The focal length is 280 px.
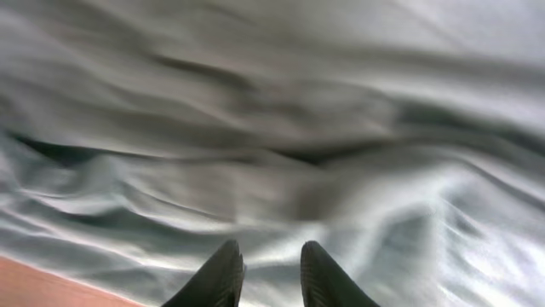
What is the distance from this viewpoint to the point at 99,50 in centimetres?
11.4

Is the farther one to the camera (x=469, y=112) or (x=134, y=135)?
(x=134, y=135)

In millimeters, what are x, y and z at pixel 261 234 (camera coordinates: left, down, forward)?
(4, 38, 128)

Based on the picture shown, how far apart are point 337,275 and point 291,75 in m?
0.07

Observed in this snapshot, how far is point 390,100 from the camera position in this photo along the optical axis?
10.0 centimetres

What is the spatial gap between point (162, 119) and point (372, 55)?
8.8cm

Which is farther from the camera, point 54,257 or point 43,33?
point 54,257

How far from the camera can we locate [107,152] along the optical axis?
0.13 m

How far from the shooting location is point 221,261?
75 millimetres

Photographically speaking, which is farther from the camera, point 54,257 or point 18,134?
point 54,257

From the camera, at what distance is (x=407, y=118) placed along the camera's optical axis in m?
0.10

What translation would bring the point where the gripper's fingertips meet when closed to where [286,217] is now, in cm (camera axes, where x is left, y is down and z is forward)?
(-0.8, -0.5, 3.0)

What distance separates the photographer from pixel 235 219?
0.13 metres

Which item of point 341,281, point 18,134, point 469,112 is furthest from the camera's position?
point 18,134

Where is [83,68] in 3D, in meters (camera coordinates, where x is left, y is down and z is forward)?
(0.081, -0.036, 0.119)

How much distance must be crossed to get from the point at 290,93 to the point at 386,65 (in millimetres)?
35

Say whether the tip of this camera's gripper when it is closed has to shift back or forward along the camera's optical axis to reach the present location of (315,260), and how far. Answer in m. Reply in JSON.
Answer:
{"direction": "back", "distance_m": 0.019}

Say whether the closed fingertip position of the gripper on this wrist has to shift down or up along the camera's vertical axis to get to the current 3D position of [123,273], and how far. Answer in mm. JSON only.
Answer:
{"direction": "down", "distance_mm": 33}

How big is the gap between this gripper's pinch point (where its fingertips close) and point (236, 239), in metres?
0.04

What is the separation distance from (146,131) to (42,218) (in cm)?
9.1

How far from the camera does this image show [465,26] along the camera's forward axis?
82 millimetres

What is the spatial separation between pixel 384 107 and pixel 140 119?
102 mm

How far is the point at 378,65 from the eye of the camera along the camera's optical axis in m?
0.10

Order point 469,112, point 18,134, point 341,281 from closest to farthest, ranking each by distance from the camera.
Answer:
point 341,281
point 469,112
point 18,134

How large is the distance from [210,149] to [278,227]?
0.05 metres

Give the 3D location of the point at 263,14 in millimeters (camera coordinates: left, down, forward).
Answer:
(2, -48, 96)

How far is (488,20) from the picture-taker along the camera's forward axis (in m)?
0.08
